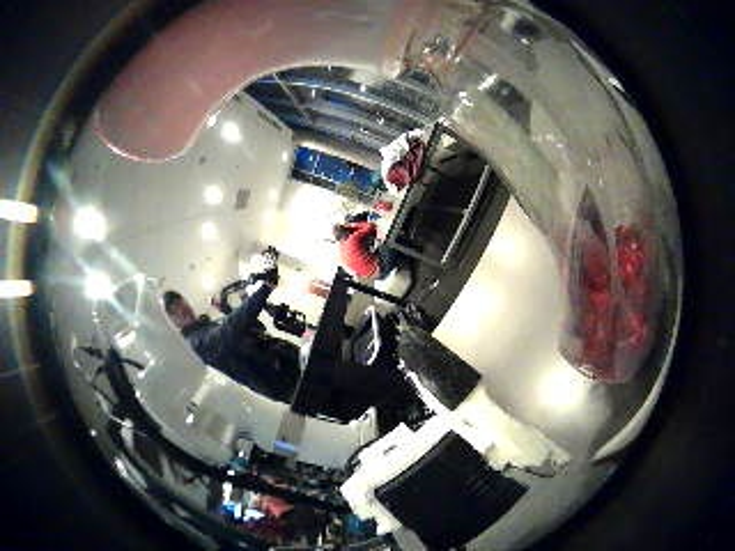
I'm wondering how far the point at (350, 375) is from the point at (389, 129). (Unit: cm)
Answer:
489.5 cm.
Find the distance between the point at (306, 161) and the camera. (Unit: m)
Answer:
5.756 m.
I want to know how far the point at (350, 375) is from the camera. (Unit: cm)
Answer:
49.1 cm.
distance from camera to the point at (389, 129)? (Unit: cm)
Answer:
349.4 cm.
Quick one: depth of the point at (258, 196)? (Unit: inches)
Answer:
179.2 in.
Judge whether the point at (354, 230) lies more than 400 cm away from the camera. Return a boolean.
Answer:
False
